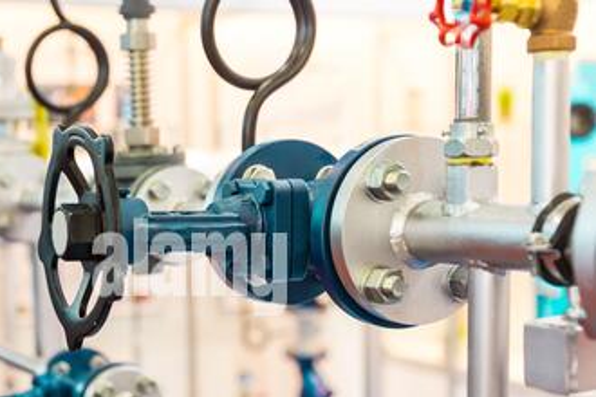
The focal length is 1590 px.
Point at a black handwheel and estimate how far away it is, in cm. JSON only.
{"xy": [83, 233], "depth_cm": 113.5}
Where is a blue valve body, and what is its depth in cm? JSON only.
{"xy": [246, 224], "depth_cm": 117.8}
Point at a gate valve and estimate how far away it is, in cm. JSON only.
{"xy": [219, 231], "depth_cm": 117.6}
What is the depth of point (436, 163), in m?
1.152
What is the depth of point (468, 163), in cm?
109.1
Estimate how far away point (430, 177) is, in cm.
114.9
